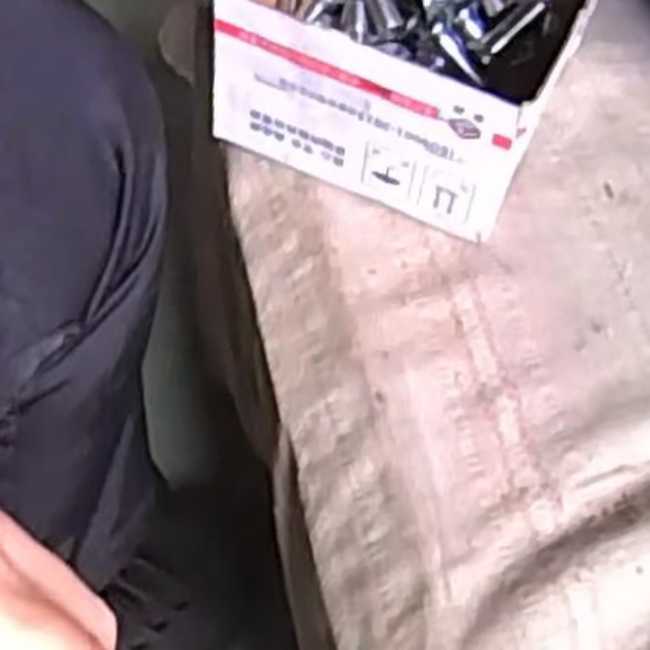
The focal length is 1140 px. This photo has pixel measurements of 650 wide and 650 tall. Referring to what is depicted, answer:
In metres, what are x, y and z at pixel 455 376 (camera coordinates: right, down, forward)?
(0.050, 0.020, 0.442)

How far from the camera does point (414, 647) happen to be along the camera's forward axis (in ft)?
1.252

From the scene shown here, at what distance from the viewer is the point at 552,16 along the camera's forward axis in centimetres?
48.9

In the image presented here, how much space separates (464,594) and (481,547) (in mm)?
20

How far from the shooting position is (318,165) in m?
0.479

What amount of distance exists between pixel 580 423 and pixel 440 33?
0.552 feet

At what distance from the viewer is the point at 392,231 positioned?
47.8 centimetres

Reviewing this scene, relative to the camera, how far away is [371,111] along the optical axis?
43.8cm

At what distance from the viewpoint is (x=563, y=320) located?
0.458 meters

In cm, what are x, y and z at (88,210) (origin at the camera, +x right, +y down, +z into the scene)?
(-8.1, -3.9, 38.9)

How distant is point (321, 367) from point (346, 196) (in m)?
0.081

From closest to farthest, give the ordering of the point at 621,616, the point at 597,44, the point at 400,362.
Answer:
the point at 621,616 < the point at 400,362 < the point at 597,44

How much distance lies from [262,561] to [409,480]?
0.359 meters

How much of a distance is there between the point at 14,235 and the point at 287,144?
141 mm

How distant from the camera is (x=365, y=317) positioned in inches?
17.64

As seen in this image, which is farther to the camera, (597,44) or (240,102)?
(597,44)

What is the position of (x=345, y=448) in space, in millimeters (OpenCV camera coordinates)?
(7, 46, 427)

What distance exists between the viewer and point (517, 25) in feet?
1.551

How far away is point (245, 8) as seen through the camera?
1.394ft

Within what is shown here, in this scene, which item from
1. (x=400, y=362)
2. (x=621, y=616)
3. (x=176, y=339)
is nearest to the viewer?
(x=621, y=616)

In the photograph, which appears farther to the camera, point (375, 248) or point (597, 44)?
point (597, 44)

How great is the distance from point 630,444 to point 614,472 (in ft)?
0.043

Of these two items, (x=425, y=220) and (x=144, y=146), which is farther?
(x=425, y=220)
